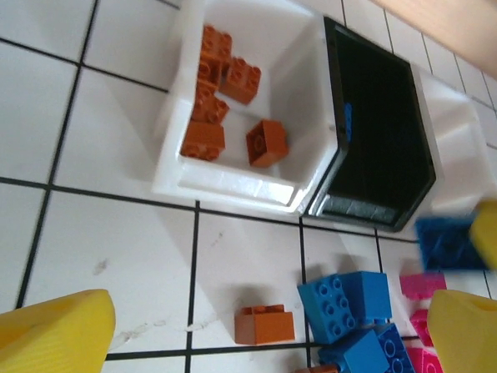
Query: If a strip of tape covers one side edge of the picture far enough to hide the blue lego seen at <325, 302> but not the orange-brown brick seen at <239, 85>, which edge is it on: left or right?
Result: Right
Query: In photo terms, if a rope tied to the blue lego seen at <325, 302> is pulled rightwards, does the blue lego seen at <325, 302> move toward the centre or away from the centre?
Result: Away from the centre
